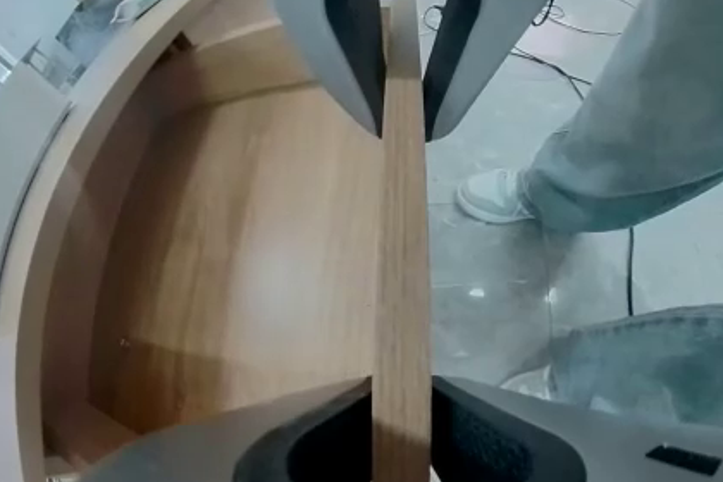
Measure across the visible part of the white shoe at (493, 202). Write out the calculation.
Actual size ≈ 10.2 cm
Endpoints: (486, 172), (498, 222)
Apparent size = √((498 - 486)² + (222 - 172)²) = 51 px
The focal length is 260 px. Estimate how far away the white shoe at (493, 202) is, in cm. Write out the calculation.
Depth = focal length × actual size / apparent size = 260 × 10.2 / 51 = 52.0 cm
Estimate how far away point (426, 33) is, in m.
0.73
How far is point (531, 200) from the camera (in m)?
0.44
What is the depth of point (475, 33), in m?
0.09
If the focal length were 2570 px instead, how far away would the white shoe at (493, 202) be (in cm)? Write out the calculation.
Depth = focal length × actual size / apparent size = 2570 × 10.2 / 51 = 514.0 cm
